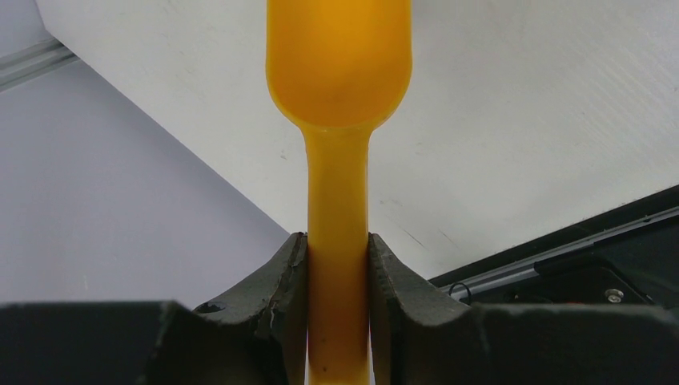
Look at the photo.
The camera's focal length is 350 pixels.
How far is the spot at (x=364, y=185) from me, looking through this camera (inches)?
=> approximately 5 inches
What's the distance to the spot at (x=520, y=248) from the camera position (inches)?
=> approximately 14 inches
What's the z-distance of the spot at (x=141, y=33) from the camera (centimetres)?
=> approximately 44 centimetres
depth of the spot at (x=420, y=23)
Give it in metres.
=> approximately 0.26 metres
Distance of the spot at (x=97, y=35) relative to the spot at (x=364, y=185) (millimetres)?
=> approximately 575 millimetres
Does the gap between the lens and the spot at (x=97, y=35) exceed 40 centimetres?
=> yes
